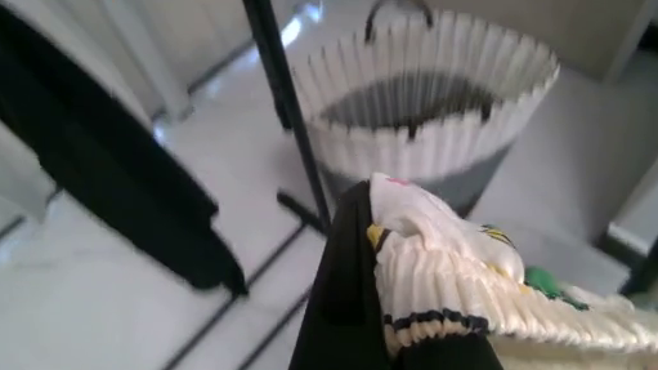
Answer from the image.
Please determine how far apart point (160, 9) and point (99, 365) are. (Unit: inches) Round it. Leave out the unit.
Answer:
40
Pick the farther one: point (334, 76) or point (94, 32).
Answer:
point (94, 32)
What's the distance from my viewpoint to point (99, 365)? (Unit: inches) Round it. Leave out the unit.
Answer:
39
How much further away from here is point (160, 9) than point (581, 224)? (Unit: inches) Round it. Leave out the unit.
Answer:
9
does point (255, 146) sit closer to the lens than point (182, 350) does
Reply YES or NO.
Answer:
NO.
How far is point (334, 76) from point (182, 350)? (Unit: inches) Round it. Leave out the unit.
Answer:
29
